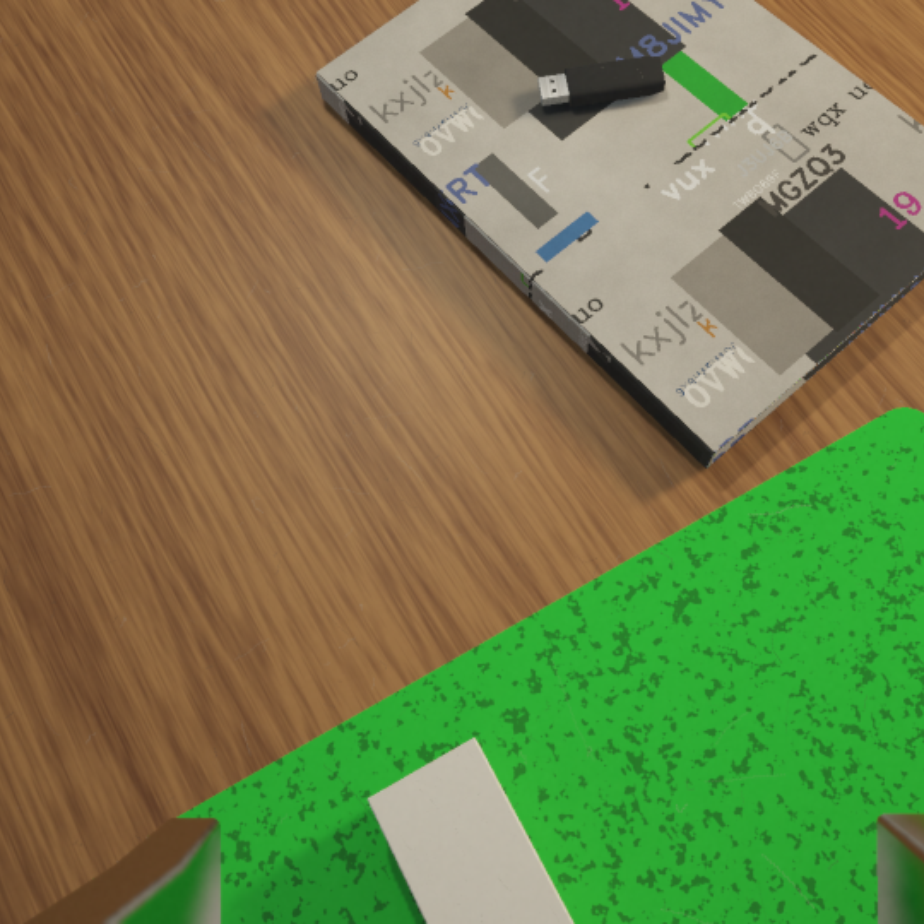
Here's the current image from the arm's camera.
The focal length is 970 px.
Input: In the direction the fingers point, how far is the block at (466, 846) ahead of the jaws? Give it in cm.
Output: 16.7 centimetres.
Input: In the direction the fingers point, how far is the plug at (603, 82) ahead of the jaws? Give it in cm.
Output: 27.0 centimetres.
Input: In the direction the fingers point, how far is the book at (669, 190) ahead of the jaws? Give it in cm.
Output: 26.0 centimetres.
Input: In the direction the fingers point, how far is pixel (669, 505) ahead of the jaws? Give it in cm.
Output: 23.0 centimetres.
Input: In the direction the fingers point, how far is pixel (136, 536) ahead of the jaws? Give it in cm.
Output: 23.9 centimetres.
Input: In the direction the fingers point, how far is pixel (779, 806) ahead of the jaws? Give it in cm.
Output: 19.2 centimetres.
